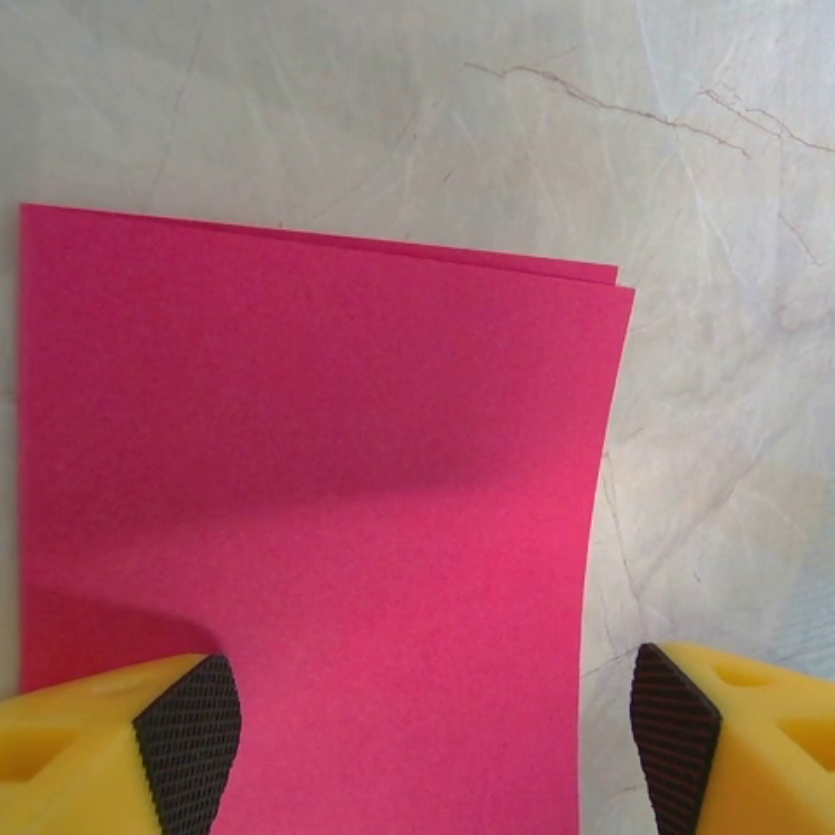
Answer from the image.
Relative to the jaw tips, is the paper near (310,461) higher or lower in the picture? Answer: higher
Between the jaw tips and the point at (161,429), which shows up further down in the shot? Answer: the jaw tips
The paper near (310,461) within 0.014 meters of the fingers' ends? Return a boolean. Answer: false
